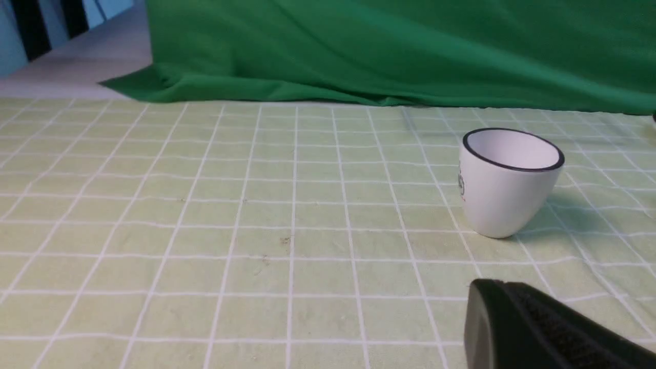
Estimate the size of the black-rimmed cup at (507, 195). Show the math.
True span ≈ 9.2 cm
Endpoints: (504, 237), (514, 129)
Span in pixels = √((514 − 504)² + (237 − 129)²) = 108 px
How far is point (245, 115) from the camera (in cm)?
58.1
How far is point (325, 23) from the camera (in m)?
0.59
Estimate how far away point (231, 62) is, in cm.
61.5
